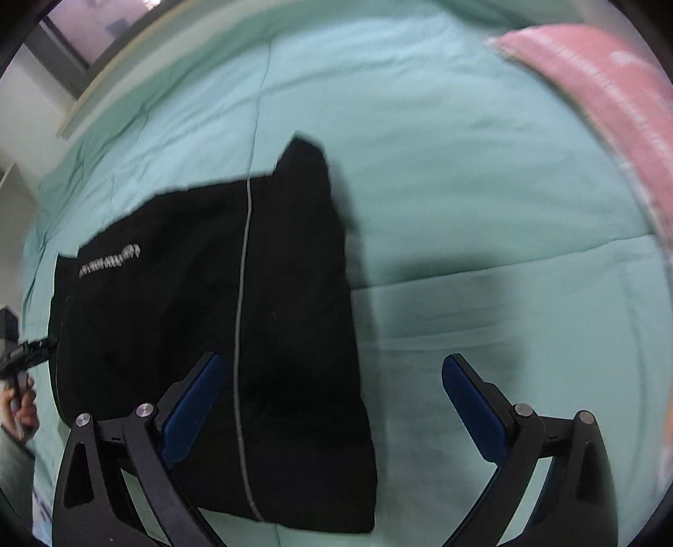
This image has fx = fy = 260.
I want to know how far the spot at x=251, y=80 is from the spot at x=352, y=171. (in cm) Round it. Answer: Roughly 36cm.
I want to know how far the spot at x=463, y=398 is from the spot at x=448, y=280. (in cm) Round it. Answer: Roughly 13cm.
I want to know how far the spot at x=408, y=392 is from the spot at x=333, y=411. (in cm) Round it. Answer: Roughly 6cm.
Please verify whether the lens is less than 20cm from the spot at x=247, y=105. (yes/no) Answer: No.
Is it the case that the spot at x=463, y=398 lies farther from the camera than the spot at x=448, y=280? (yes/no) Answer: No.
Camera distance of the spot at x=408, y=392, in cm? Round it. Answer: Roughly 18cm.
